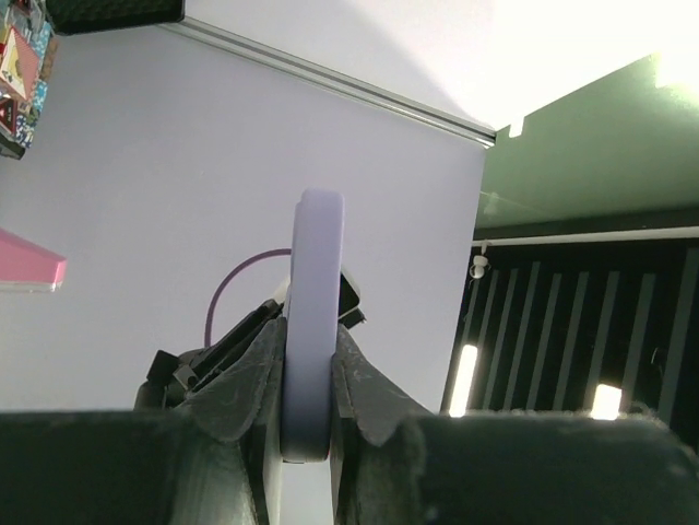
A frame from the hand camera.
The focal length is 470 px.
Operator: which is deeper the spot at pixel [35, 356] or the spot at pixel [676, 424]
Robot: spot at pixel [676, 424]
Operator: Is the distance from the camera to the spot at pixel [451, 236] smaller than the distance from the camera to the spot at pixel [477, 260]?
Robot: yes
Operator: Could you estimate how far the spot at pixel [649, 334] is from the camera? In mm, please. Number only.
Robot: 1979
